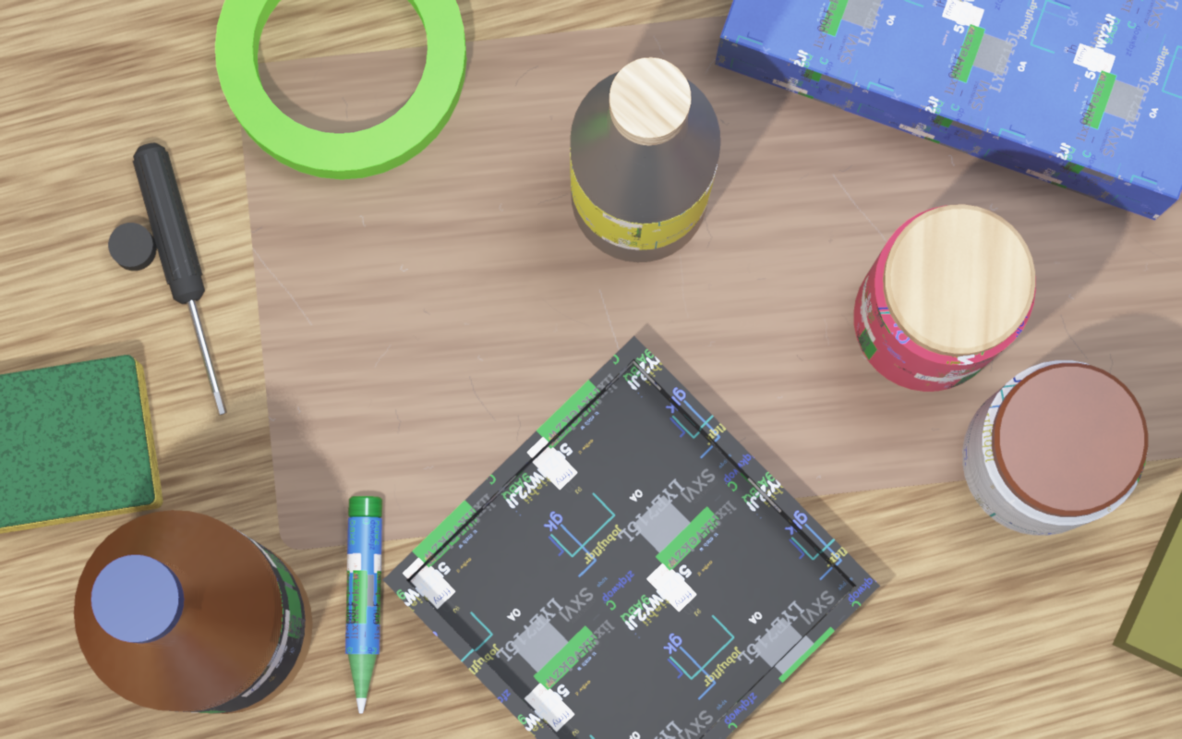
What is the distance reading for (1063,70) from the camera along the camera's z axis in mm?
1449

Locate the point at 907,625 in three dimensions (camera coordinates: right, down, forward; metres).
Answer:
(0.137, 0.111, 1.486)

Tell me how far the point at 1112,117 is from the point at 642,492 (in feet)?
0.842

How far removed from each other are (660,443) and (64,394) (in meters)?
0.257

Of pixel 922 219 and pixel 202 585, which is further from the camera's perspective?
pixel 922 219

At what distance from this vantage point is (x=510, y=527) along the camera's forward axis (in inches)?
58.50

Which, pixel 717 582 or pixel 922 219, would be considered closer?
pixel 922 219

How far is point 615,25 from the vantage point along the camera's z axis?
151.3cm

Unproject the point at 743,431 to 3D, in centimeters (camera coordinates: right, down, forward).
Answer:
(6.6, 2.7, 149.4)

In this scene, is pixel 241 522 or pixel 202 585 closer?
pixel 202 585

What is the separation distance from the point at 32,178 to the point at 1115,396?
48.0 centimetres

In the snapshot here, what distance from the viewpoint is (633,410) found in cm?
149.2

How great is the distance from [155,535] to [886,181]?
396 mm

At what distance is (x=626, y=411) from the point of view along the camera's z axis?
4.893 ft

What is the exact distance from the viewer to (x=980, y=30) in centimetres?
145.1

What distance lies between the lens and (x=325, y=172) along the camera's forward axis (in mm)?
1489

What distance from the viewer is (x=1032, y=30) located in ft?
4.760
